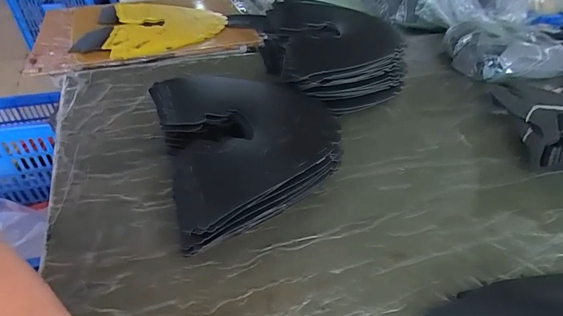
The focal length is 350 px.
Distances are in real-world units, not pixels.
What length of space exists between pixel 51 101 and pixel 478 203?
1.283 metres

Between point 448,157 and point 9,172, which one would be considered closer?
point 448,157

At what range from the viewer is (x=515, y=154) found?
0.550 metres

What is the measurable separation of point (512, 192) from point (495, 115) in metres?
0.196

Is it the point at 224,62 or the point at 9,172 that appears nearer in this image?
the point at 224,62

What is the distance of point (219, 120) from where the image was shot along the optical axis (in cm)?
44.7

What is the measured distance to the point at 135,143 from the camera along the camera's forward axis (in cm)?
50.8

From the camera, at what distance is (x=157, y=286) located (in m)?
0.356

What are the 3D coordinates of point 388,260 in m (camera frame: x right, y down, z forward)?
(0.124, 0.120, 0.402)

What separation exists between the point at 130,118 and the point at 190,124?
172 millimetres

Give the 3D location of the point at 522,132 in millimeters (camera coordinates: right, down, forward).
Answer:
(398, -42, 574)

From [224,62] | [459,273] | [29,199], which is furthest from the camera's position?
[29,199]

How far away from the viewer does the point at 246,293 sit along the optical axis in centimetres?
36.1

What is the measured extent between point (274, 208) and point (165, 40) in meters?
0.545

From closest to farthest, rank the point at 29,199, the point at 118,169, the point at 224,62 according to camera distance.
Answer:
the point at 118,169, the point at 224,62, the point at 29,199

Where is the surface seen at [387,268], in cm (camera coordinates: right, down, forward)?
(12.0, 12.6, 39.3)

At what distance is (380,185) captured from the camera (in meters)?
0.485

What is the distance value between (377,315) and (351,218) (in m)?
0.121

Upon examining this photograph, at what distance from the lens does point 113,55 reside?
0.698 meters

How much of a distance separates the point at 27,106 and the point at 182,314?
1.178 m

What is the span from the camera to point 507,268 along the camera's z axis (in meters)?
0.405

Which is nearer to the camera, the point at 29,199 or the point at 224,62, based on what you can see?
the point at 224,62

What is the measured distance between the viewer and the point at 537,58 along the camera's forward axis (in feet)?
2.102
